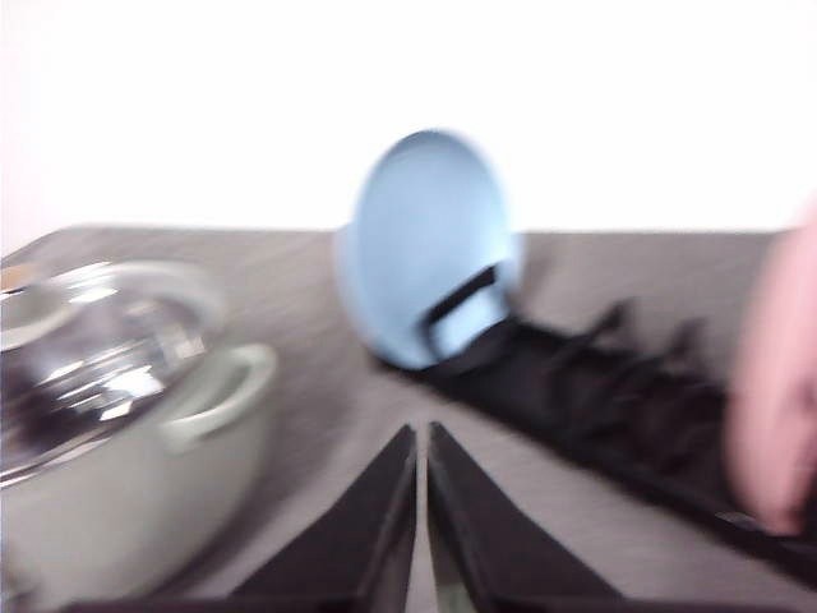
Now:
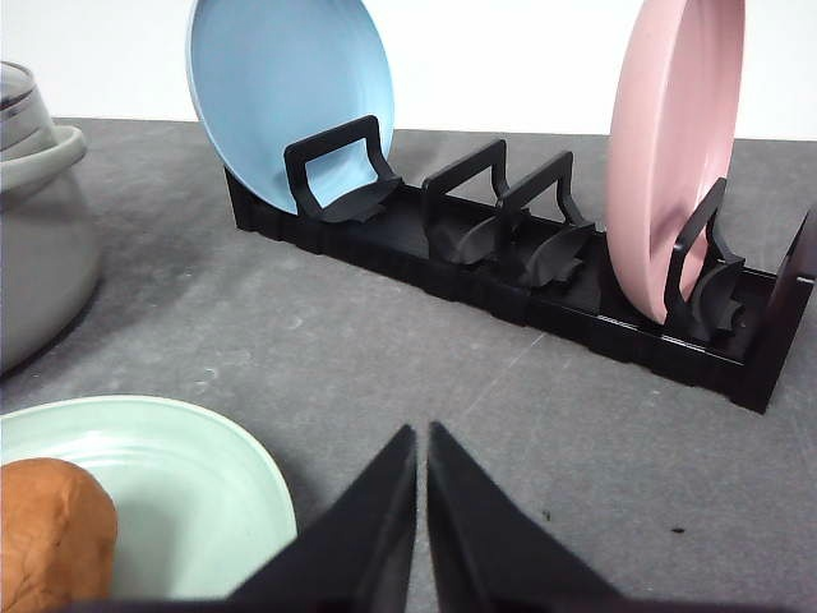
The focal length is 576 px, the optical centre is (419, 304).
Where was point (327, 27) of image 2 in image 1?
[453, 188]
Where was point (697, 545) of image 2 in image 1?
out of view
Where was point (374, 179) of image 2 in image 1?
[499, 317]
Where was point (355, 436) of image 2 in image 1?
out of view
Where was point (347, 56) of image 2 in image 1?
[471, 209]
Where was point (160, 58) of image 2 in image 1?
[296, 179]
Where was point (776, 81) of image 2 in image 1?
out of view
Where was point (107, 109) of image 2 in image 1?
[252, 222]
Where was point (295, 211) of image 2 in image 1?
[430, 365]
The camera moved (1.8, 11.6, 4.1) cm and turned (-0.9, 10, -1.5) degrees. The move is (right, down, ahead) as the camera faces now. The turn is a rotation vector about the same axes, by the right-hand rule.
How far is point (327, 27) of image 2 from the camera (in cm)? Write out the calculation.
In image 1: (453, 188)
Lens distortion: small
Without the rotation = (453, 188) rotated by (0.9, -10, 1.5) degrees = (355, 178)
Disparity in y = 178 - 27 = 151 px
Pixels from centre = 178 - 304 = -126 px
Depth = (focal length * move down - pixels from centre * move ahead) / disparity = (576 * 11.6 - (-126) * 4.1) / 151 = (6681.6 - (-516.6)) / 151 = 7198.2 / 151 = 47.7 cm
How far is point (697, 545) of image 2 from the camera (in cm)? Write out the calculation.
In image 1: out of view, so can't triangulate
Estimated depth: about 23.5 cm
